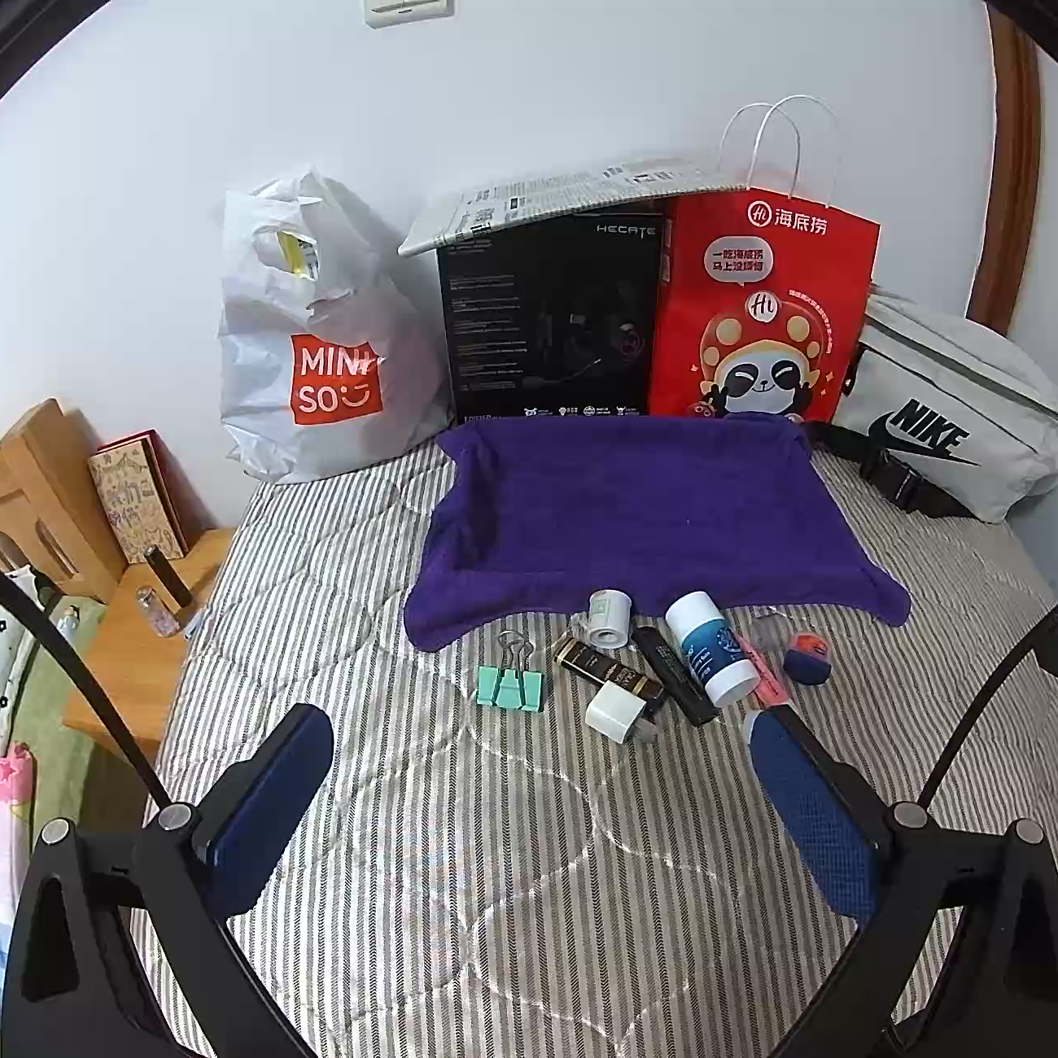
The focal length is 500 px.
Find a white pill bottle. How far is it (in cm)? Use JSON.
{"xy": [712, 652], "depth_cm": 30.6}
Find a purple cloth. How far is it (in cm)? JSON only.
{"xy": [553, 512], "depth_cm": 43.7}
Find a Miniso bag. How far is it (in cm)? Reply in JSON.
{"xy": [332, 369], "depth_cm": 38.6}
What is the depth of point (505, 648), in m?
0.351
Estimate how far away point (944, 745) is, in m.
0.268
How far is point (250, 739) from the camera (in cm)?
29.8
